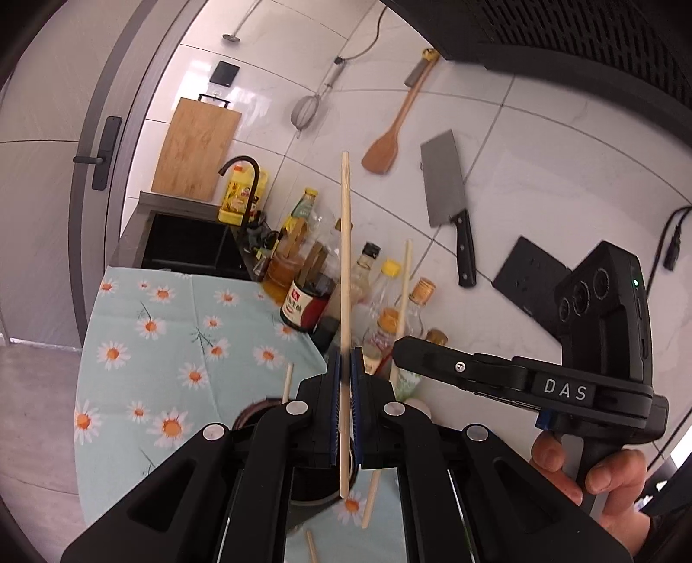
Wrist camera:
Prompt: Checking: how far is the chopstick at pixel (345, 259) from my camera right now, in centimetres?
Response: around 13.9 cm

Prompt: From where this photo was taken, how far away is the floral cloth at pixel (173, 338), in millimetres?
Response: around 392 mm

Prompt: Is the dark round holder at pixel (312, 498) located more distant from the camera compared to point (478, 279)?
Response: no

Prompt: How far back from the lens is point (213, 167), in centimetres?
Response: around 83.3 cm

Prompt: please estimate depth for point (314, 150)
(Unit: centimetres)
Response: around 80.1 cm

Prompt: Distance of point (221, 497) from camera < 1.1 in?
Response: no

